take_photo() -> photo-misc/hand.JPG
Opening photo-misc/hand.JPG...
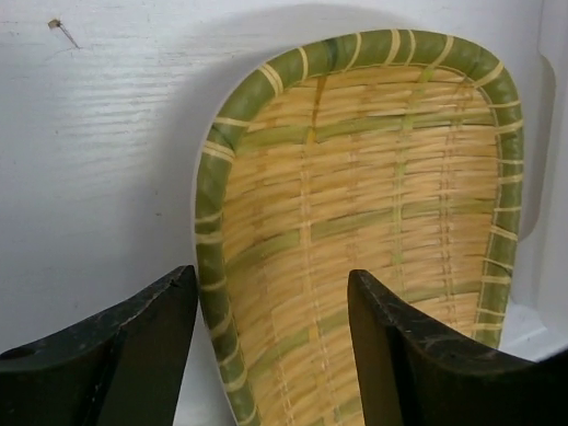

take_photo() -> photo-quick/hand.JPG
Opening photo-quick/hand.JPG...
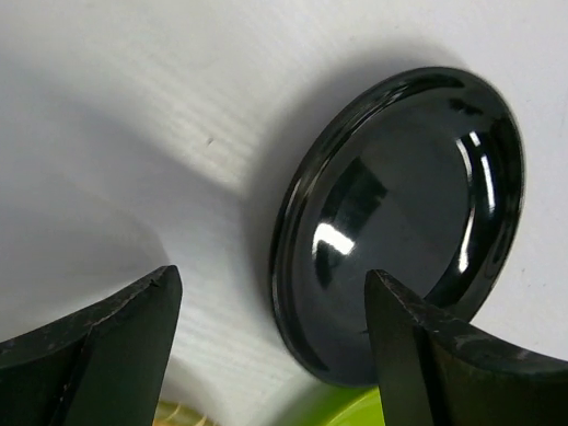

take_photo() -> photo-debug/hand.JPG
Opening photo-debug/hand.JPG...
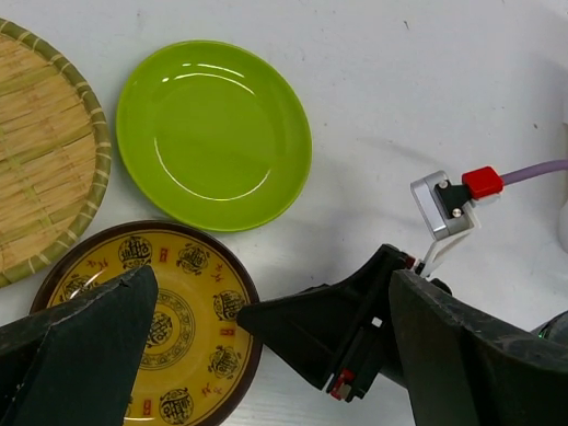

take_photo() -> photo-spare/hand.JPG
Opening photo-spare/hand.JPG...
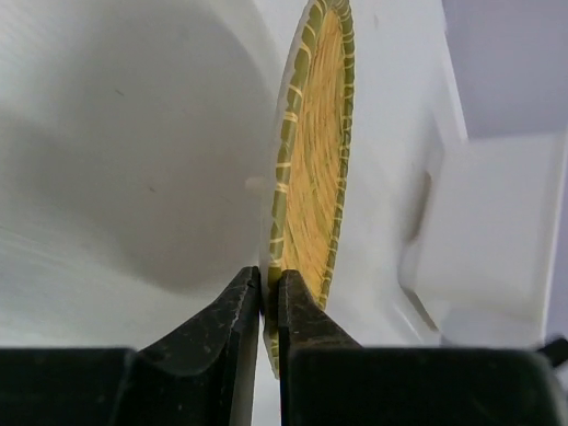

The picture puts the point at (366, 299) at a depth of 0.468 m.
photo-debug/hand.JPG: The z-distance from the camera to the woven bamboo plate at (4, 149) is 0.272 m.
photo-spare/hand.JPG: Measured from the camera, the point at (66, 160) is 0.176 m away.
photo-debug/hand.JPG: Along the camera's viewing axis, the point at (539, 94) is 0.528 m out.
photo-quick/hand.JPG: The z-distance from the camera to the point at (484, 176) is 0.215 m.
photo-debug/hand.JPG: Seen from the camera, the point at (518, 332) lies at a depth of 0.088 m.
